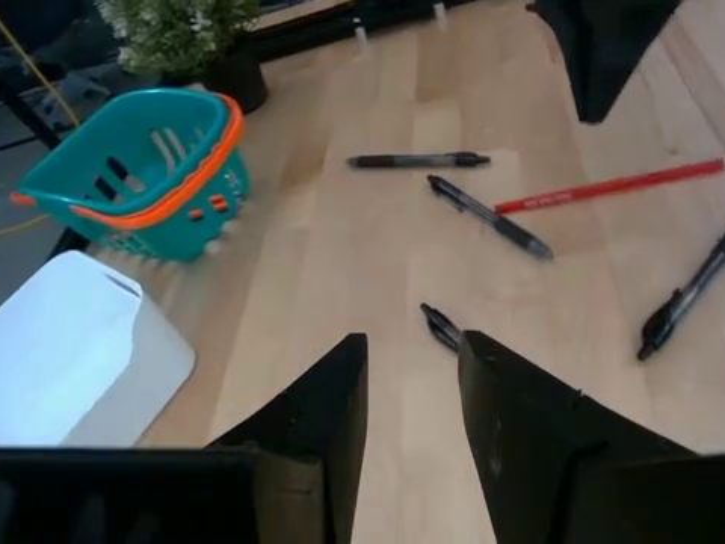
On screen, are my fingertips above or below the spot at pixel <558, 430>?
The fingertips appear above the spot at pixel <558, 430> in the 2D image.
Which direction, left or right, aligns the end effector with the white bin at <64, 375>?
That's left.
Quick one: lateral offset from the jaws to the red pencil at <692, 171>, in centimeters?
Looks like 22.7 centimeters right.
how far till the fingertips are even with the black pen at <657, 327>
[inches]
Approximately 6.3 inches.
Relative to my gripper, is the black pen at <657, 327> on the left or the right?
I'd say right.
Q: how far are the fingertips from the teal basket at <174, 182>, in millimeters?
The teal basket at <174, 182> is 353 millimeters away.
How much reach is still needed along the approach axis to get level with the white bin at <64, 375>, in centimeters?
Roughly 27.7 centimeters ahead of the tips.
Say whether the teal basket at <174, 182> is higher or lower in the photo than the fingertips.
The teal basket at <174, 182> is higher in the photo.
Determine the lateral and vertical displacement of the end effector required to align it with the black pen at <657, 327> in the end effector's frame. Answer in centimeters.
It's 16.1 centimeters right and 6.8 centimeters down.
